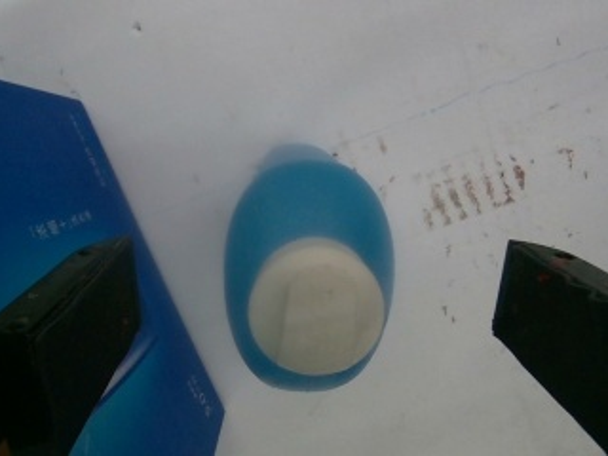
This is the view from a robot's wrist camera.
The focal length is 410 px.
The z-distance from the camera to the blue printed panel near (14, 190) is 6.5 inches.
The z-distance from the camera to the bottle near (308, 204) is 4.6 inches.
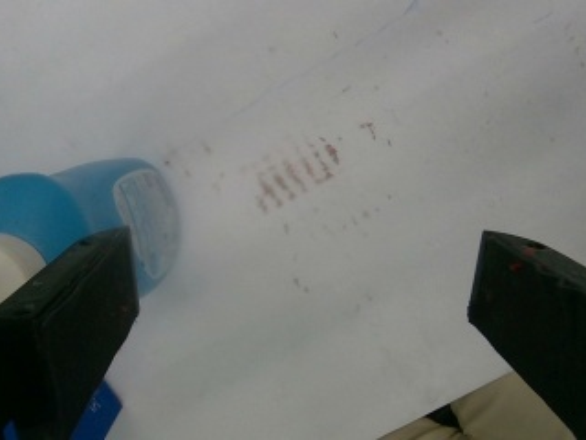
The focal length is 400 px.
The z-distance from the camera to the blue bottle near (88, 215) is 5.9 inches.
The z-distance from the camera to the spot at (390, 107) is 12.2 inches.
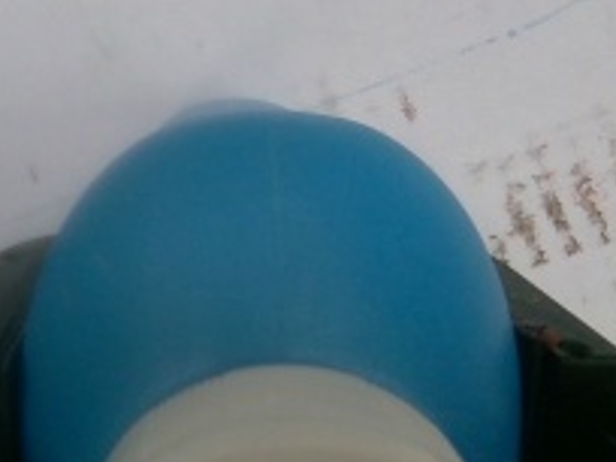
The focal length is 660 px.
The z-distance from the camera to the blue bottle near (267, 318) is 2.7 inches.
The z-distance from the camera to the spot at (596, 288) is 9.7 inches.
